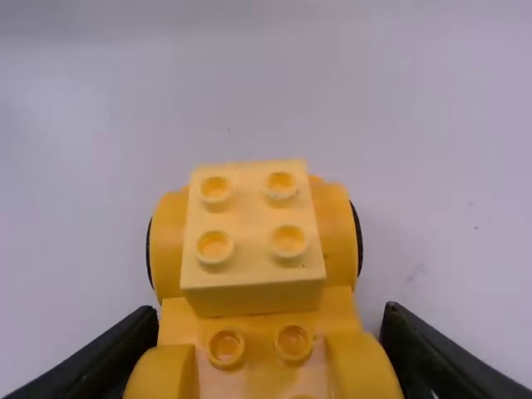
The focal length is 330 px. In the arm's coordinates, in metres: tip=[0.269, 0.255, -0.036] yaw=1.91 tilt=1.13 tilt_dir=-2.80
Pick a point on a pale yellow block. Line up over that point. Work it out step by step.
Pale yellow block: pixel (253, 279)
Spot straight below the gripper: (269, 322)
Gap right in the picture ~ -0.003 m
Gap up in the picture ~ -0.001 m
Picture right, in the arm's axes = (cos(yaw), sin(yaw)) = (cos(1.91), sin(1.91)) = (-0.333, 0.943)
Picture up, in the arm's axes = (-sin(yaw), cos(yaw)) = (-0.943, -0.333)
Move = gap right * picture right + gap up * picture up = -0.003 * (-0.333, 0.943) + (-0.001) * (-0.943, -0.333) = (0.002, -0.002) m
Goal = tip + move = (0.269, 0.255) + (0.002, -0.002) = (0.271, 0.253) m
Length of the move = sqrt(0.002**2 + (-0.002)**2) = 0.003 m
Lined up before moving (within 0.02 m)? 0.003 < 0.02, so yes
